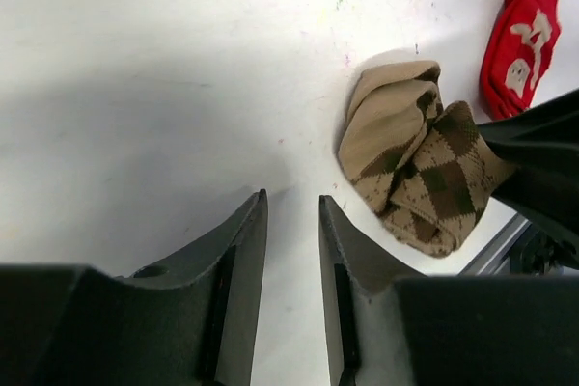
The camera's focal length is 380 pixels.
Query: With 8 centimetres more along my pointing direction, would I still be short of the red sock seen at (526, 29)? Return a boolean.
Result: True
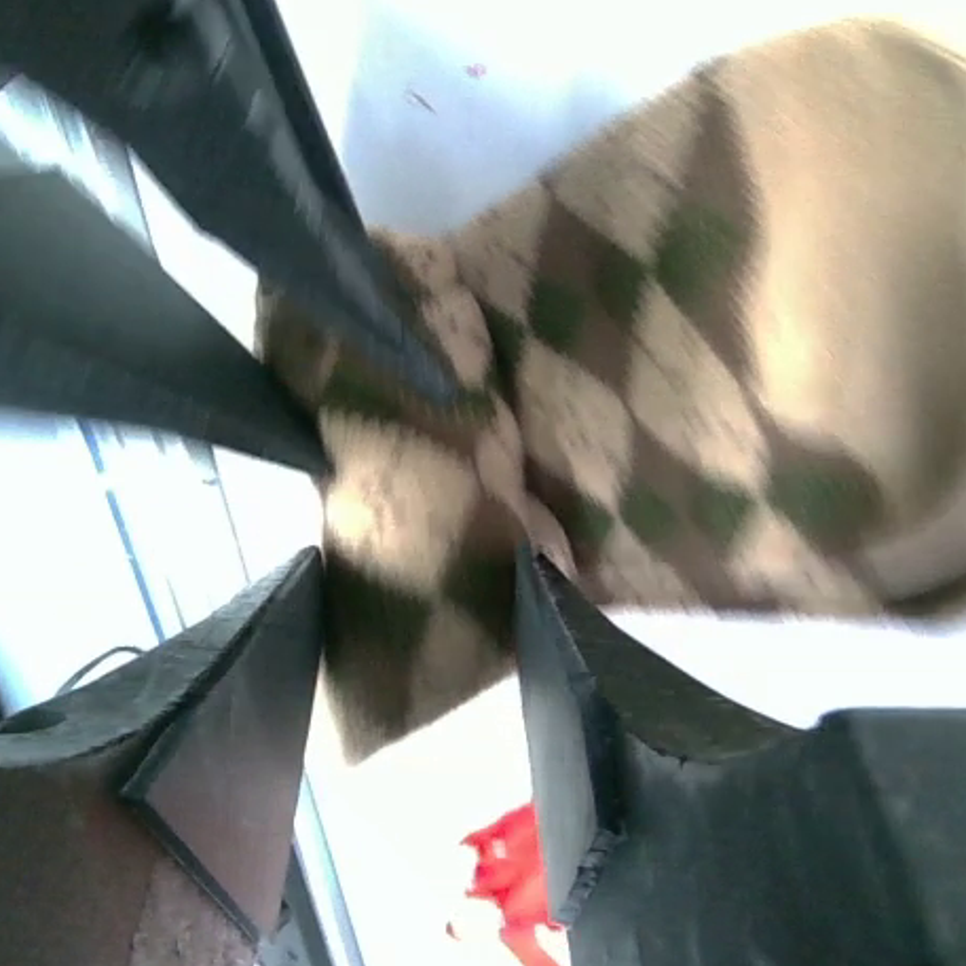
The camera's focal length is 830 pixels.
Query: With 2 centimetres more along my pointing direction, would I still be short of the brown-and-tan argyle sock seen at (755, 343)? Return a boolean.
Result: False
